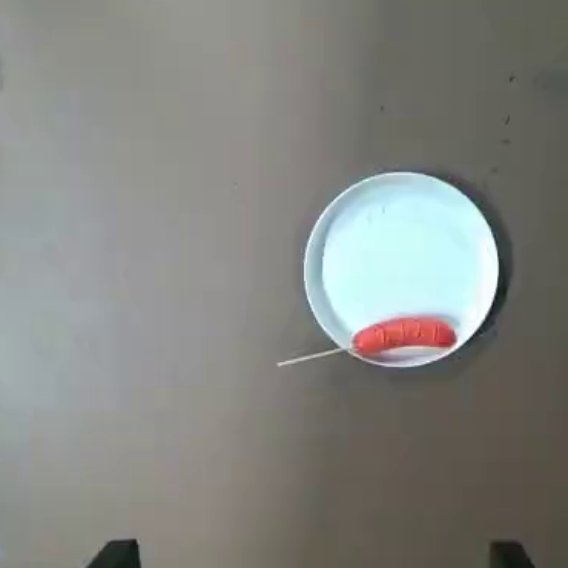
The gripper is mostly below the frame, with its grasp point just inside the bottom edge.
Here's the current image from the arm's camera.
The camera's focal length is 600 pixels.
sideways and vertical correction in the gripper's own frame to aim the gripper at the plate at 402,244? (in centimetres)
The gripper should go 5.6cm right and 9.6cm up.

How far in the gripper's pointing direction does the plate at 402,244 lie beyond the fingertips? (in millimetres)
429mm.

